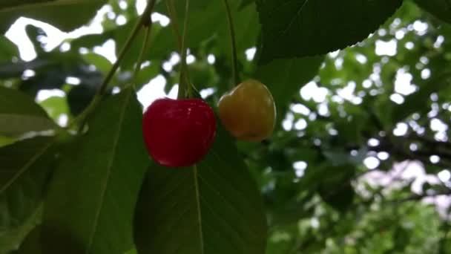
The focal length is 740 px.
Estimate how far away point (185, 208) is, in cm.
23.5
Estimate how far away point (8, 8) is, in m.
0.226
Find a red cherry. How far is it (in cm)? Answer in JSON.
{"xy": [179, 131], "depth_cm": 21.2}
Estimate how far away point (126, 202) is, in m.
0.243
